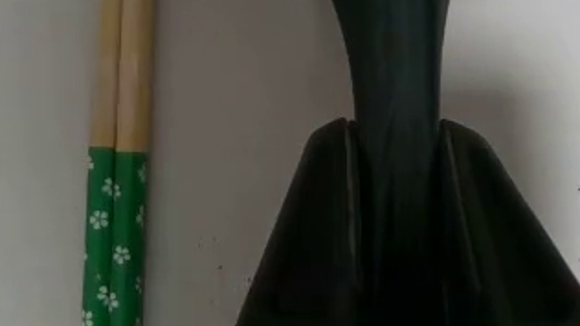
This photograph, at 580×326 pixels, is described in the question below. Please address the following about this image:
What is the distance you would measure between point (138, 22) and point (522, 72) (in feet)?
0.32

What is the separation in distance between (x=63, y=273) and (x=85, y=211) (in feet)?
0.06

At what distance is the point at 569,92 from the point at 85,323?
0.439 feet

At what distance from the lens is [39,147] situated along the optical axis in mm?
168

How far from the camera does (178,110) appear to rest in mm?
162

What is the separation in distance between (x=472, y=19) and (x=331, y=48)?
0.121ft

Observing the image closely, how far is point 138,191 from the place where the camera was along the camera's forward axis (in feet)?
0.51

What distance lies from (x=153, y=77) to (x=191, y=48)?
1.3 centimetres

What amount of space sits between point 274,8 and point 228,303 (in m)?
0.08

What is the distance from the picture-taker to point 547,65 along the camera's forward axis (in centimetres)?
14.8

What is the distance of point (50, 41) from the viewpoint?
168 millimetres

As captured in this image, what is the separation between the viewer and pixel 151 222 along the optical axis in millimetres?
161

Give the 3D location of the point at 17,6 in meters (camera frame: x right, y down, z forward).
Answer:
(-0.071, -0.042, 0.166)

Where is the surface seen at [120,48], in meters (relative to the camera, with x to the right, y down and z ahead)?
(-0.043, -0.029, 0.158)

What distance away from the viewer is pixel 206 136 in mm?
162

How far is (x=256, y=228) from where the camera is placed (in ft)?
0.52

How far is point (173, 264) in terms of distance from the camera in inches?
6.35

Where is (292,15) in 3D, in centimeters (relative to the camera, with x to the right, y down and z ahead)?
(0.1, -3.8, 15.5)
